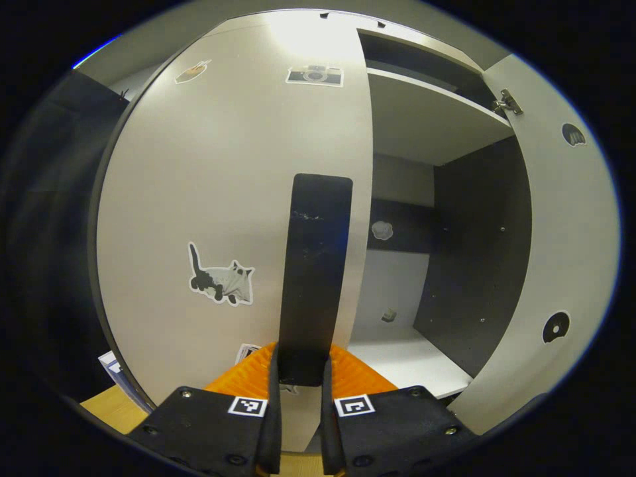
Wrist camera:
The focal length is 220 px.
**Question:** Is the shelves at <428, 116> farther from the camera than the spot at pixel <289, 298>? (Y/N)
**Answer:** Y

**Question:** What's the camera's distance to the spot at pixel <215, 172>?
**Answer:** 14.3 centimetres

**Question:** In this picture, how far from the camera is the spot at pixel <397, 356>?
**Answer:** 33.1 centimetres

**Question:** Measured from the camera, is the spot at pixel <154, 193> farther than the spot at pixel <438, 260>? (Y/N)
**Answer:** N

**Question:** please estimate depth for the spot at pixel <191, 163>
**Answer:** 14.2 centimetres

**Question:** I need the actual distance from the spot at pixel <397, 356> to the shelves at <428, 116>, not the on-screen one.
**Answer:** 47.1 centimetres

